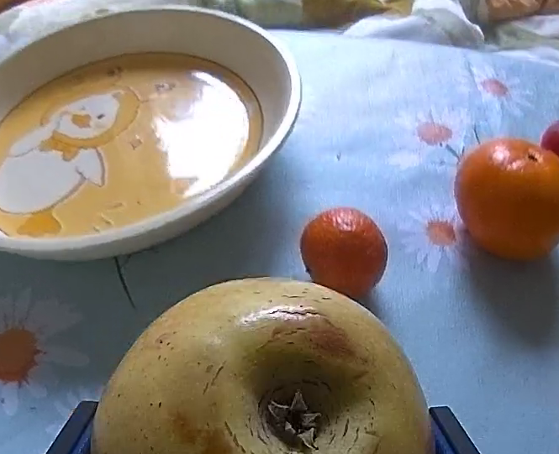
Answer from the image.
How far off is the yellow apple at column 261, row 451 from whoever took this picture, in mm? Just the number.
73
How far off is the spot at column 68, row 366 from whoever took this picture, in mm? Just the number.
192
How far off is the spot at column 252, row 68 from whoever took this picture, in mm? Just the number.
290
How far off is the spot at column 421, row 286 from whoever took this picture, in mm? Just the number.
218
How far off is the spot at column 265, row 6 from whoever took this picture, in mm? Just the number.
707
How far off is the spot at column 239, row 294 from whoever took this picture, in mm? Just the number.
93
